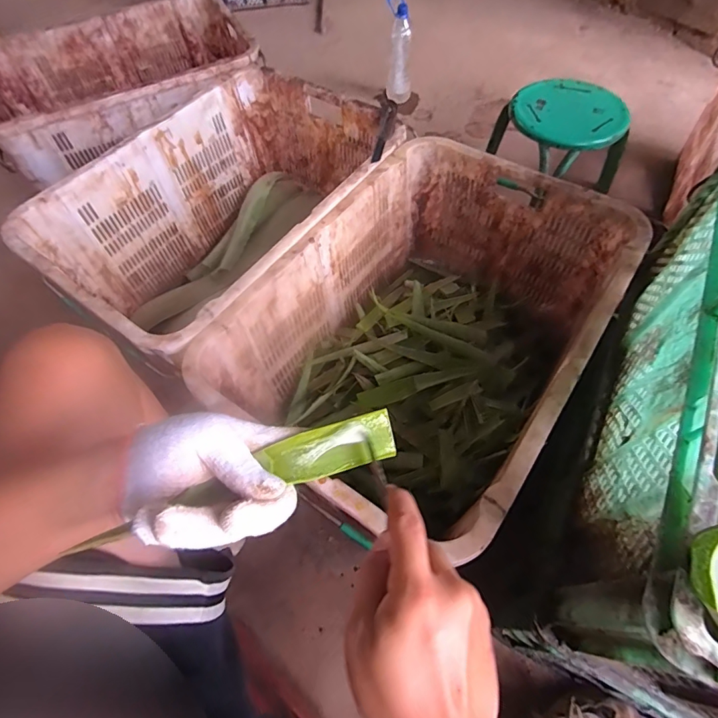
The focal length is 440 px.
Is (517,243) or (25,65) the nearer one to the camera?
(517,243)

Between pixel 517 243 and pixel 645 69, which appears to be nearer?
pixel 517 243

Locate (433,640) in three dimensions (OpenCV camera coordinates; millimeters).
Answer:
(39, 146, 230)

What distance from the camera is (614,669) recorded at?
49.6 cm

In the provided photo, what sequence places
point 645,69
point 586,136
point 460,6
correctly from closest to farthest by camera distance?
point 586,136, point 645,69, point 460,6

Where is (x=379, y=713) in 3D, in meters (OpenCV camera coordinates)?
(0.010, 0.183, 0.230)

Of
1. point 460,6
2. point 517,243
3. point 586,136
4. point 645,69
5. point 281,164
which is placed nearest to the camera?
point 517,243

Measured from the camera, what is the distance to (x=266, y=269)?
2.361ft

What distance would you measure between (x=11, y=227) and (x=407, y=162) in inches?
28.48

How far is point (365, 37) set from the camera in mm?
1862

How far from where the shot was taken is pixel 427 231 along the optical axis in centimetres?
105.8

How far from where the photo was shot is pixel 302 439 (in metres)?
0.310

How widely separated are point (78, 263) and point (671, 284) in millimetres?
1062

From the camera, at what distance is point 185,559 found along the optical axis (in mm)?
497

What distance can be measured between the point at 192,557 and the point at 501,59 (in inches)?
81.75

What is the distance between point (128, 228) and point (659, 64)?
2088 millimetres

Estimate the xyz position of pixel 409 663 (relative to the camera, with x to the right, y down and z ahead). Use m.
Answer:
(0.026, 0.156, 0.228)

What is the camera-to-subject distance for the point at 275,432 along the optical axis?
0.313 m

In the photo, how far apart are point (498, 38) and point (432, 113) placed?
62.7cm

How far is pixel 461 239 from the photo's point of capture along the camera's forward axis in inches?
40.19

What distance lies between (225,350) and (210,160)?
650mm

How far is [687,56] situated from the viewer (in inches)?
69.68

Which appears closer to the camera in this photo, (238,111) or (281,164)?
(238,111)
